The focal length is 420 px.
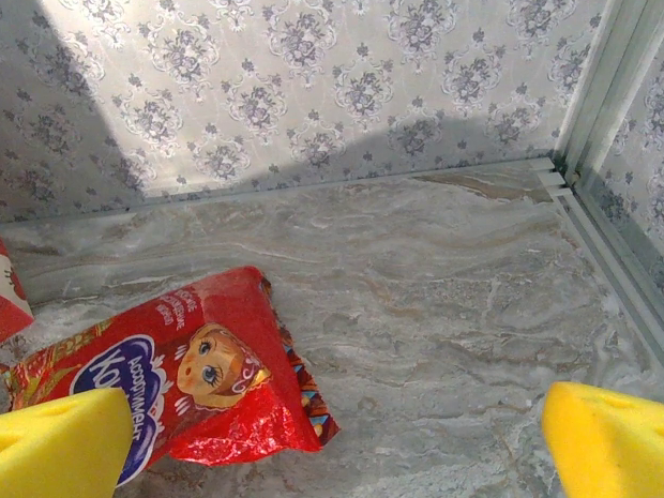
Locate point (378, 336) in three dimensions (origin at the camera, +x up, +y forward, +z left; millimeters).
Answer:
(-77, 368, -41)

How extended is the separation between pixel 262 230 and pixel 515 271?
265 millimetres

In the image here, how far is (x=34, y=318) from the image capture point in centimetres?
41.8

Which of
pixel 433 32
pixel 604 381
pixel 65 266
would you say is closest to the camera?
pixel 604 381

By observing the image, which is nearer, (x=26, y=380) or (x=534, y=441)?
(x=534, y=441)

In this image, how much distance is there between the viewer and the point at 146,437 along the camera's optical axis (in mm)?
233

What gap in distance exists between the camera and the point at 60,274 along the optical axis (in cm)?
45.4

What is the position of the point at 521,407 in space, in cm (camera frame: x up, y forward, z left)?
(-12.1, 31.7, -14.4)

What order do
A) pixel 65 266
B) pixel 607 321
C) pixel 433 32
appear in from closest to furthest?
pixel 607 321
pixel 433 32
pixel 65 266

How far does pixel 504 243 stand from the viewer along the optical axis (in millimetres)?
421

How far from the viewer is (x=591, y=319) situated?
358 mm

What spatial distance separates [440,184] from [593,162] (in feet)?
0.626

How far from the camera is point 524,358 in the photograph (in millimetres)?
342

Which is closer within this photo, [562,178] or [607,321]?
[607,321]

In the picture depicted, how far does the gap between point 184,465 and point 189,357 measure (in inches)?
4.16

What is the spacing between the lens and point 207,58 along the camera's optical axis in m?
0.410

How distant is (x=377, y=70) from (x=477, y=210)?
0.183 m

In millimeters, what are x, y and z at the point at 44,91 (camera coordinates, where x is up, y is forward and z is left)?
(160, 422, 293)

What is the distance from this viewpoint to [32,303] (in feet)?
1.416

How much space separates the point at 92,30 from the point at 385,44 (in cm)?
27.5

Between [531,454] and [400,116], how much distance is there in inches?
13.83

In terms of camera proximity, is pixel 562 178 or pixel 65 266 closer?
pixel 65 266

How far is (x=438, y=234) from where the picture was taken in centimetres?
43.9
